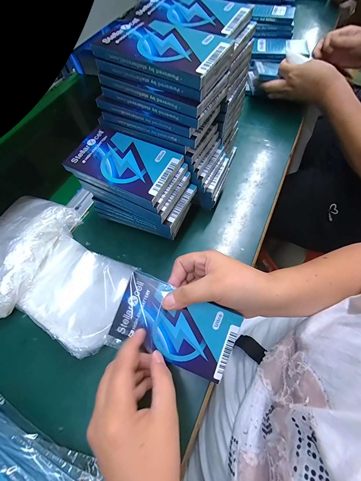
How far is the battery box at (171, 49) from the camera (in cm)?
23.7
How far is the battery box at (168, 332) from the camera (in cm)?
24.5
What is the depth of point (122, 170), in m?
0.27
